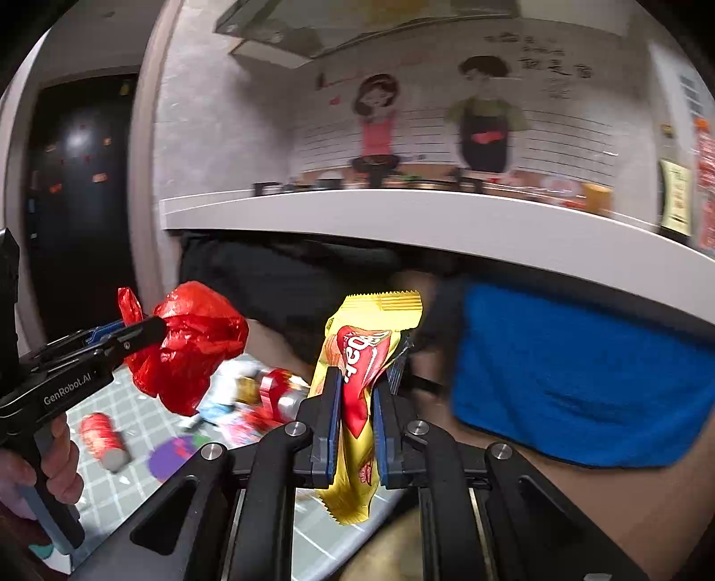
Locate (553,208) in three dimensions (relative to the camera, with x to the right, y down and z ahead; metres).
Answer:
(0.155, -0.074, 0.166)

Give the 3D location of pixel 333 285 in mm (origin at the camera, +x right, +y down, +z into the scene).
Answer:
(-28, -21, 337)

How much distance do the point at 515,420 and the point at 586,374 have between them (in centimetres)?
9.5

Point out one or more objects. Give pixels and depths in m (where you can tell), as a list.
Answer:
- red-and-silver can (276, 393): 0.418 m
- blue cloth (576, 371): 0.192 m
- yellow snack wrapper (357, 357)
- dark doorway (76, 201)
- green checked tablecloth (130, 402): 0.384 m
- red can (101, 440)

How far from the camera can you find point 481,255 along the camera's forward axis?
21.7 cm

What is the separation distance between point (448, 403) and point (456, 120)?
79.1 cm

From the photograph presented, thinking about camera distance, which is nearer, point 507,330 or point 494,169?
point 507,330

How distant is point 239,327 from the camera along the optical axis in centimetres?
20.5

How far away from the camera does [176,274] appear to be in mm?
837

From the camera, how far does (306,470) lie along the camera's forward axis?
0.216 ft

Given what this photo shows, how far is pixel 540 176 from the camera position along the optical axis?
577 mm

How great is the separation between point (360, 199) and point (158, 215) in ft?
2.738

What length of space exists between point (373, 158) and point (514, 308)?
840 mm

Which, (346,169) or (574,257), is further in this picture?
(346,169)

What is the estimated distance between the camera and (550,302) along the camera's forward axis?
0.661 feet

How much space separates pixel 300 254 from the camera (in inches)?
14.18

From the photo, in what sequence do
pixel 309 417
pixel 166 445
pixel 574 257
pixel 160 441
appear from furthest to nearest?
1. pixel 160 441
2. pixel 166 445
3. pixel 574 257
4. pixel 309 417

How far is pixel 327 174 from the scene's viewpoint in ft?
3.371
